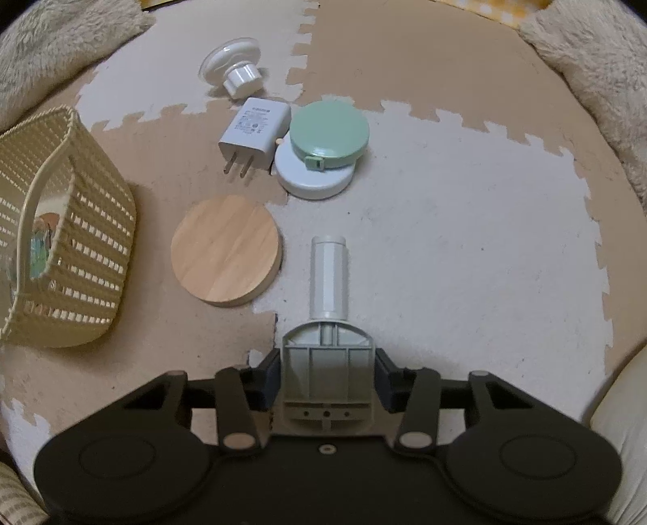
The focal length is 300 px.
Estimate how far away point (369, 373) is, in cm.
13.9
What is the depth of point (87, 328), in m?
0.135
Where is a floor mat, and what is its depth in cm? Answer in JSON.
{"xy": [465, 242], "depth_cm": 18.7}
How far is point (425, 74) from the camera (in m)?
0.226
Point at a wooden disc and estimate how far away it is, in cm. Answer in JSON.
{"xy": [227, 250], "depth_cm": 16.3}
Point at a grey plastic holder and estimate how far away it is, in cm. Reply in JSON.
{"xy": [328, 364], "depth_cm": 14.0}
